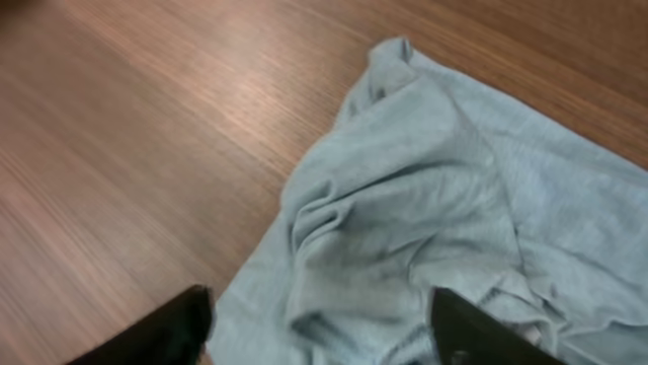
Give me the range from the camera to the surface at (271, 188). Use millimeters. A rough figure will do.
218
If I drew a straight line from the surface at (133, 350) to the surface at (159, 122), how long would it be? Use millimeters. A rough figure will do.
217
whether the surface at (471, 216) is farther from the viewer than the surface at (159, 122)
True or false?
false
